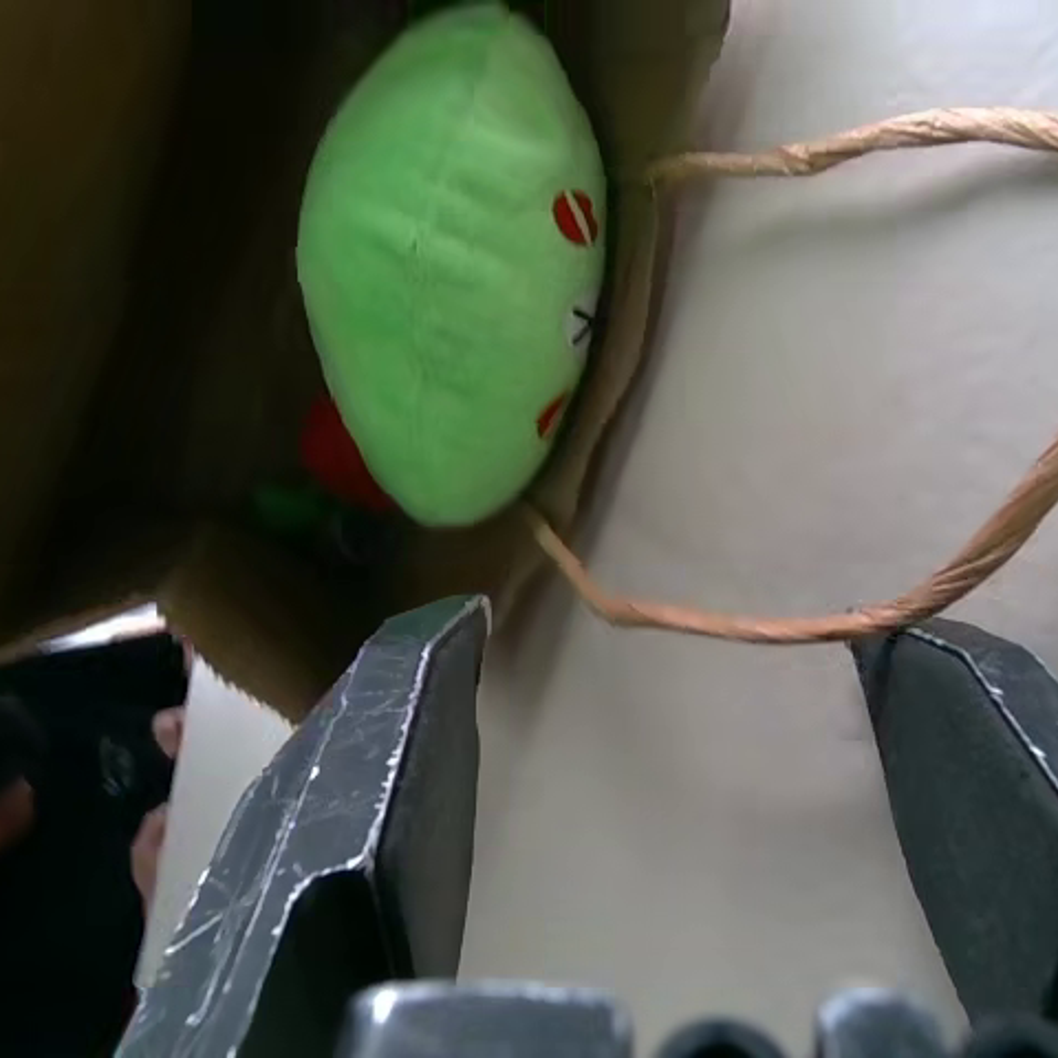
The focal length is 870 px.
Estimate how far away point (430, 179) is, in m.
0.14
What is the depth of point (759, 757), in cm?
12.3
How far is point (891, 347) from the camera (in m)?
0.12
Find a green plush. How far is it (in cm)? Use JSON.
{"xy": [450, 241], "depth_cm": 14.0}
